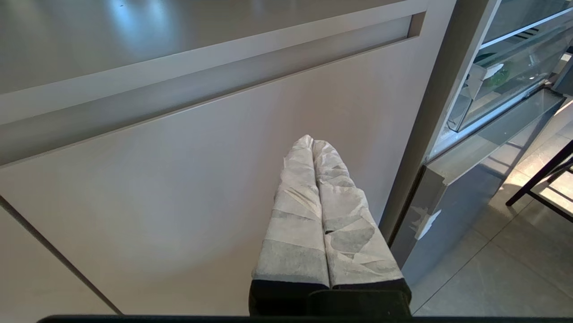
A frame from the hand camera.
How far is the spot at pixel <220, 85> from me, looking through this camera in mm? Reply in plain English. Looking through the camera, the spot at pixel <220, 85> is about 275 millimeters away.
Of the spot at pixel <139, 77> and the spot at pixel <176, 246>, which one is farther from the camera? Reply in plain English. For the spot at pixel <176, 246> versus the spot at pixel <139, 77>, the deeper object is the spot at pixel <176, 246>.
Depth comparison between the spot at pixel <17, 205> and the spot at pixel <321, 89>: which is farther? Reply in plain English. Checking the spot at pixel <17, 205> against the spot at pixel <321, 89>, the farther from the camera turns out to be the spot at pixel <321, 89>.
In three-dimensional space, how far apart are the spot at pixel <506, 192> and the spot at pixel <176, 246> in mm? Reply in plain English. The straight-line distance between the spot at pixel <506, 192> and the spot at pixel <176, 246> is 1822 millimeters.
